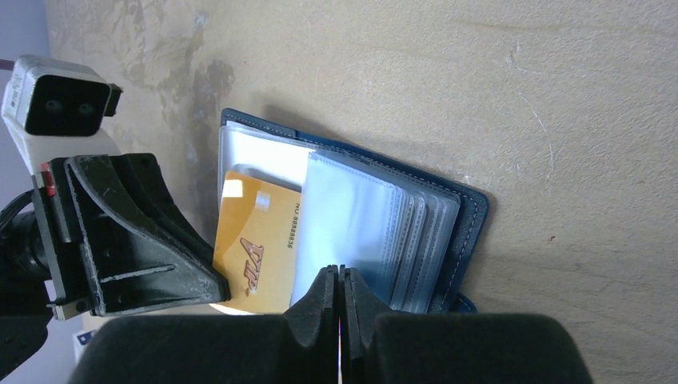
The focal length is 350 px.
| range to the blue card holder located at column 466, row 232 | 13 cm. |
